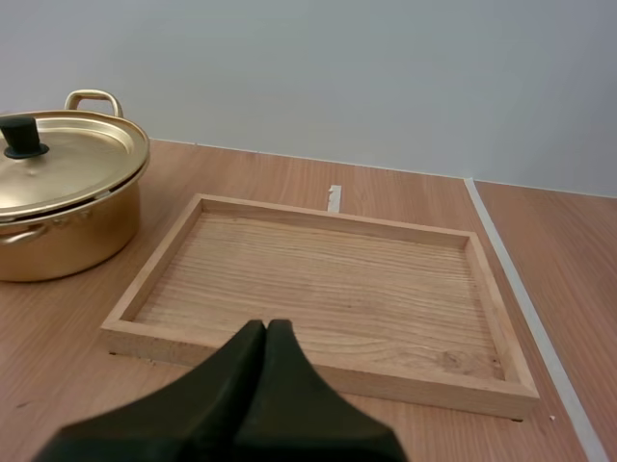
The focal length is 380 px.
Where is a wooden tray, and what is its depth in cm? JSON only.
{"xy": [395, 308], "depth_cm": 27.7}
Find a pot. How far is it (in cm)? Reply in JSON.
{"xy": [73, 164], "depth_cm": 27.4}
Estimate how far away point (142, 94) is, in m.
0.450
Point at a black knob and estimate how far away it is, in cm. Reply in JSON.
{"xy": [20, 132], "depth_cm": 26.3}
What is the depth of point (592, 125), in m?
0.410
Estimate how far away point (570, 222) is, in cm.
40.8
